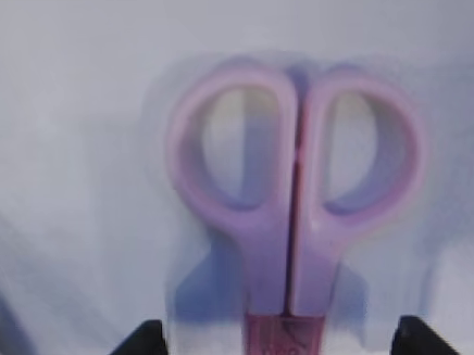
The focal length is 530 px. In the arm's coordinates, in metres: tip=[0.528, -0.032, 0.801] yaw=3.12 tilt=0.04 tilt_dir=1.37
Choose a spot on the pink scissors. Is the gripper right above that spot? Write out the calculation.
Pink scissors: at (291, 253)
Where the gripper would land: (277, 333)
Offset right in the picture ~ 0.004 m
Offset up in the picture ~ 0.019 m
Picture right, in the arm's axes = (cos(yaw), sin(yaw)) = (cos(3.12), sin(3.12)) = (-1.000, 0.022)
Picture up, in the arm's axes = (-sin(yaw), cos(yaw)) = (-0.022, -1.000)
Move = offset right * picture right + offset up * picture up = 0.004 * (-1.000, 0.022) + 0.019 * (-0.022, -1.000) = (-0.004, -0.019) m
New position = tip + move = (0.528, -0.032) + (-0.004, -0.019) = (0.524, -0.051) m
Length of the move = sqrt((-0.004)**2 + (-0.019)**2) = 0.019 m
Lined up (within 0.02 m)? 0.019 < 0.02, so yes
